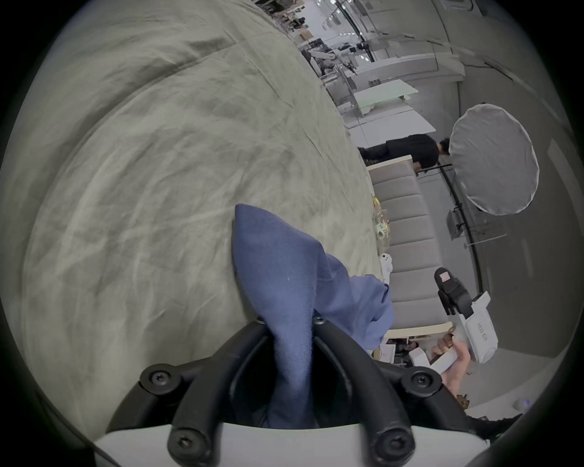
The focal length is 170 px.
farther target (the spot at pixel [198, 338], the spot at pixel [380, 142]): spot at pixel [380, 142]
depth to the spot at pixel [358, 266] (cm): 34.8
the spot at pixel [358, 266] ↔ the spot at pixel [302, 356] distance (cm): 30.6
more distant: the spot at pixel [185, 200] or the spot at pixel [346, 222]: spot at pixel [346, 222]
